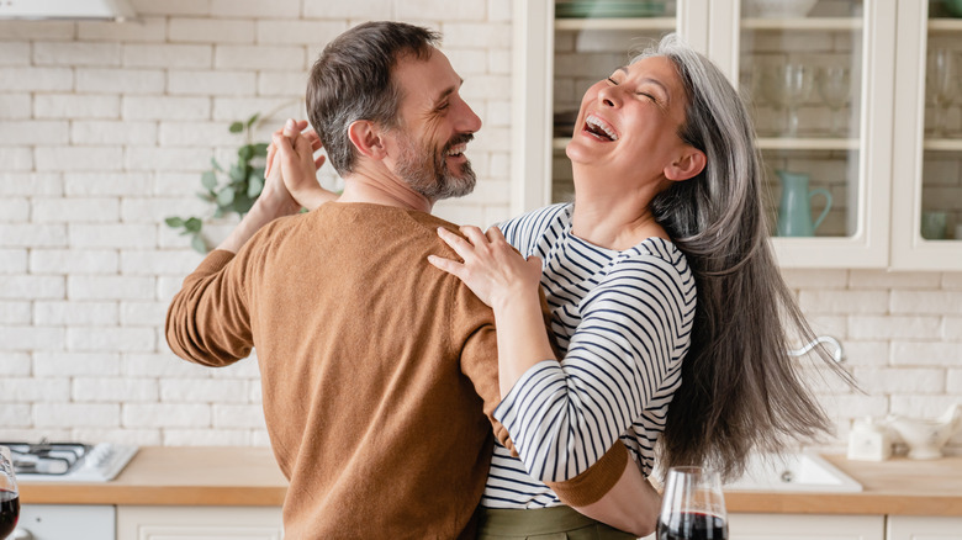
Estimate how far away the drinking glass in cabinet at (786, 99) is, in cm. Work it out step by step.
Edge pixels: (789, 61), (789, 137)
True size ≈ 21.7 cm
Size in pixels = 137 − 61 = 76 px
Focal length ≈ 990 px
Depth = focal length × true size / size in pixels = 990 × 21.7 / 76 = 282.7 cm
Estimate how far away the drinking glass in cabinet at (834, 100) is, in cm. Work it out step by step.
Edge pixels: (834, 65), (836, 136)
True size ≈ 20.3 cm
Size in pixels = √((836 − 834)² + (136 − 65)²) = 71 px
Depth = focal length × true size / size in pixels = 990 × 20.3 / 71 = 283.1 cm
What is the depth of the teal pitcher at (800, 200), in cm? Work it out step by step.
Edge pixels: (802, 173), (802, 237)
True size ≈ 18.3 cm
Size in pixels = 237 − 173 = 64 px
Depth = focal length × true size / size in pixels = 990 × 18.3 / 64 = 283.1 cm
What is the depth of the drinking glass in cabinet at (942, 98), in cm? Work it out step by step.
Edge pixels: (939, 48), (943, 136)
True size ≈ 25.1 cm
Size in pixels = √((943 − 939)² + (136 − 48)²) = 88 px
Depth = focal length × true size / size in pixels = 990 × 25.1 / 88 = 282.4 cm
